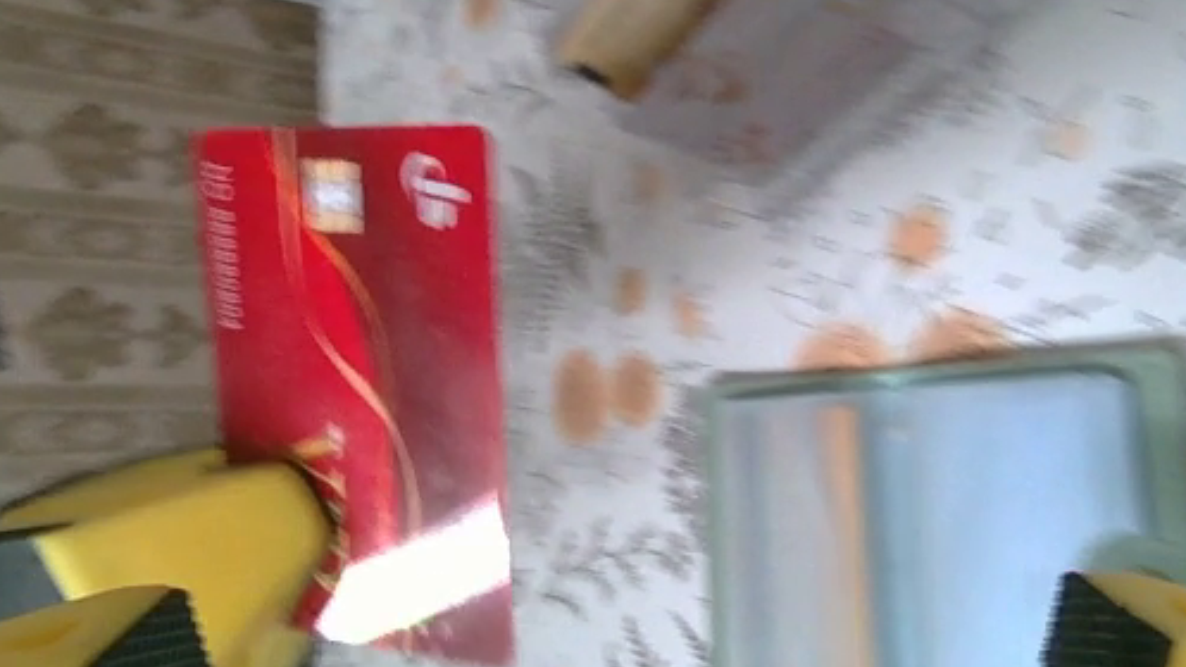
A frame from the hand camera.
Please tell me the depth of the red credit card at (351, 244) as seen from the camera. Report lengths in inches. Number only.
5.6
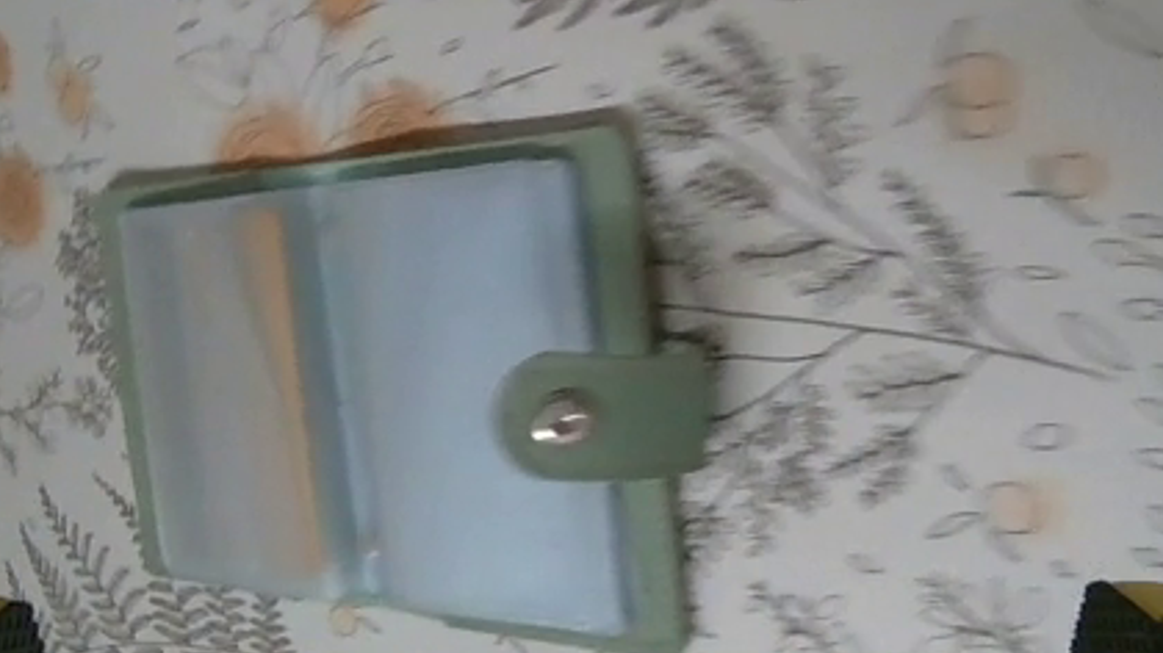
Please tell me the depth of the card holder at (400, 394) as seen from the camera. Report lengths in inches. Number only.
9.0
